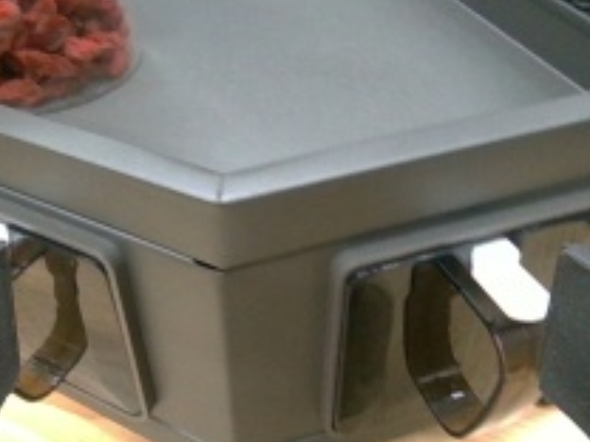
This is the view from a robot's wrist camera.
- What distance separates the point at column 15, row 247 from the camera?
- Approximately 6.5 in.
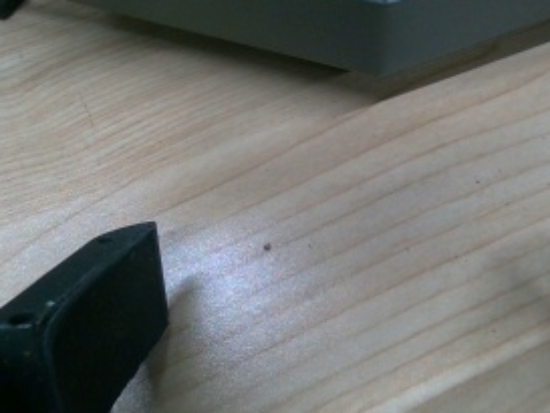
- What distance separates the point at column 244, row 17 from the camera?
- Approximately 5.1 in.
